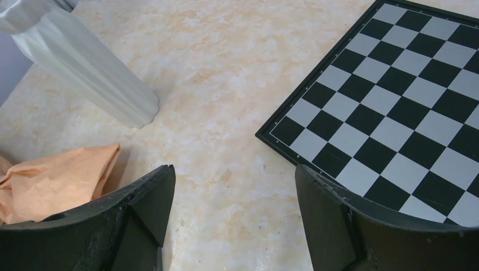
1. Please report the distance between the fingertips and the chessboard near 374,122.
Looks like 242 mm.
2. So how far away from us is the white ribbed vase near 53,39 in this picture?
The depth is 287 mm.
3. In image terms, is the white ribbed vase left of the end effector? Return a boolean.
True
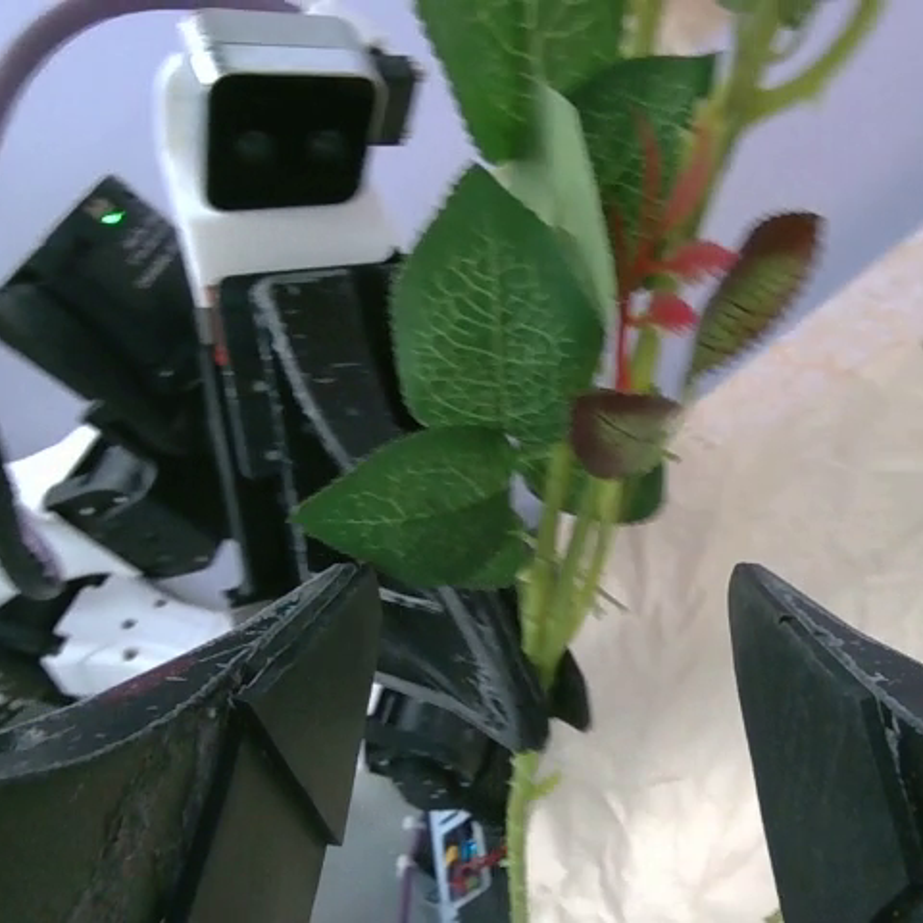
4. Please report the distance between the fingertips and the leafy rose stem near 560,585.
Looks like 11 mm.
